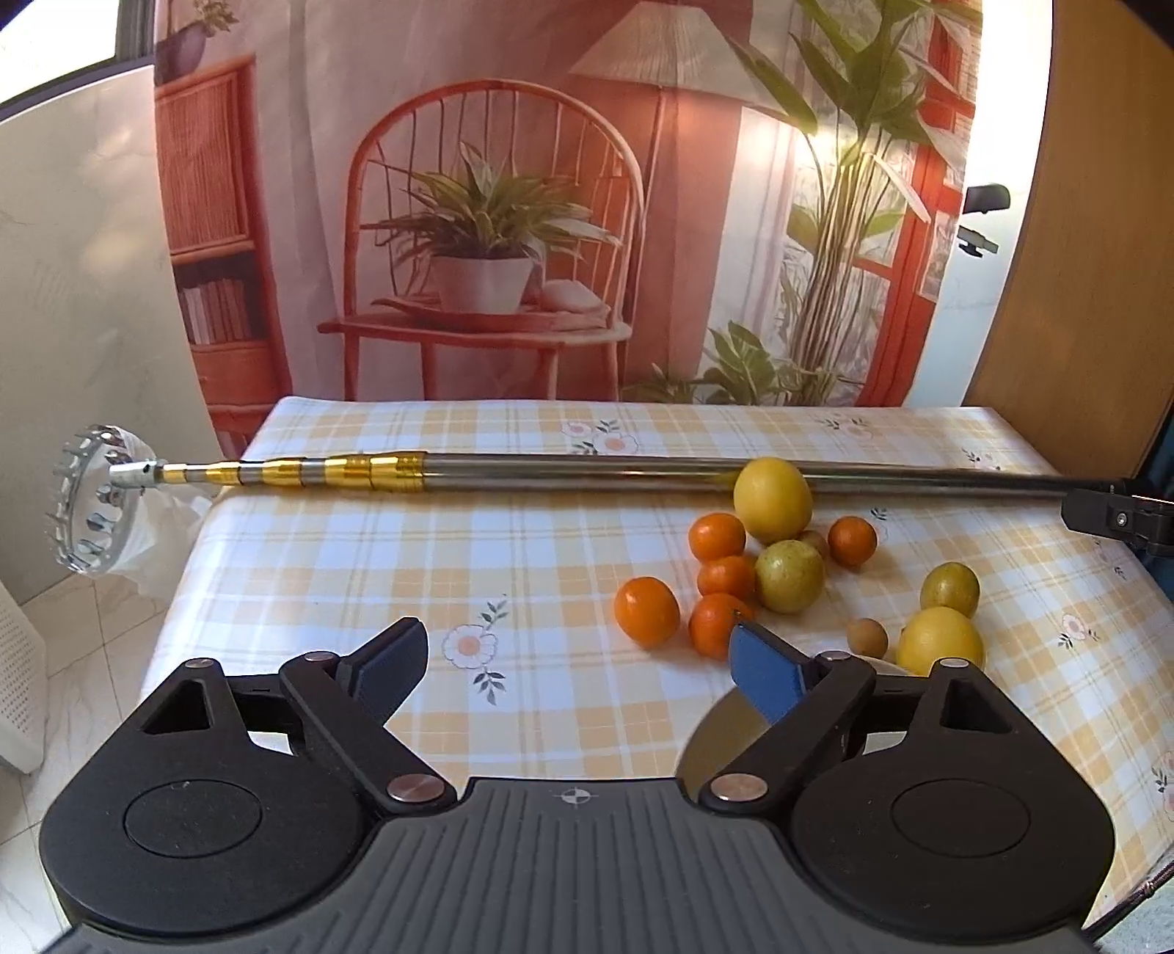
Can the hand, opened 5.7 centimetres, get around the orange @ (646,607)? Reply YES or NO. Answer: YES
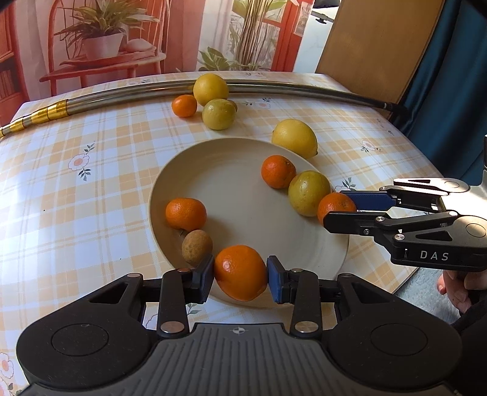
Can the hand, opened 2 centimetres, get around the mandarin @ (239,270)? Reply YES or NO. Answer: NO
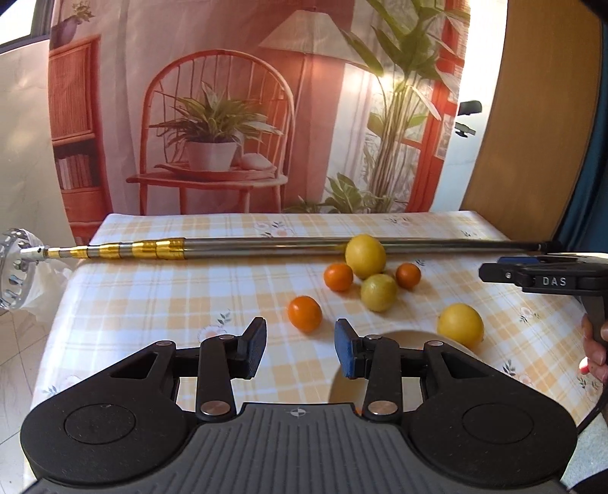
Can the hand, opened 1.9 centimetres, get around the yellow-green fruit @ (379,290)? Reply YES or NO. Answer: NO
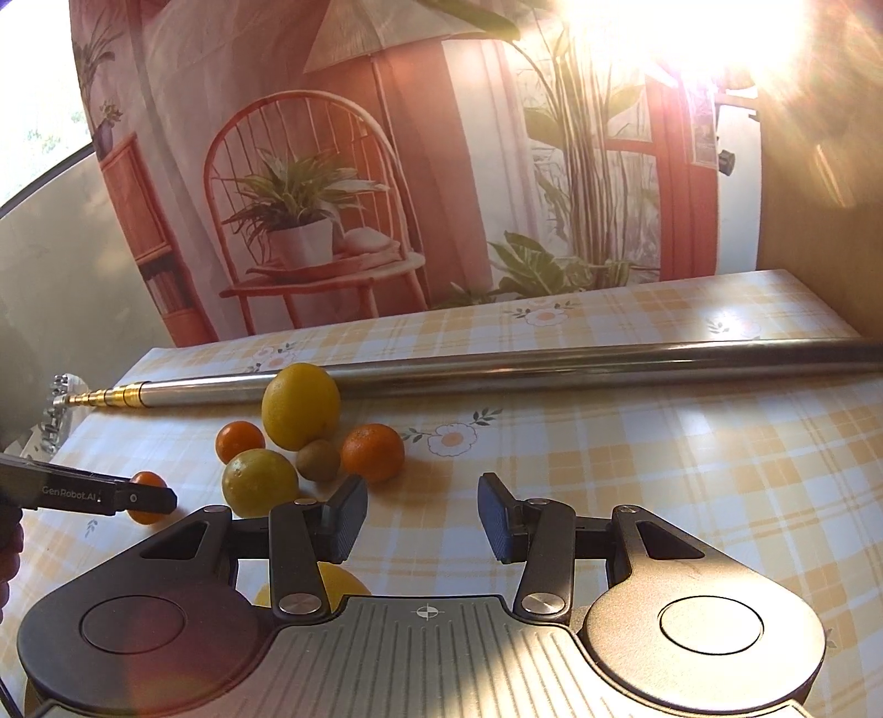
Can the hand, opened 11 centimetres, get around the lemon @ (302,400)? Reply YES or NO. Answer: YES
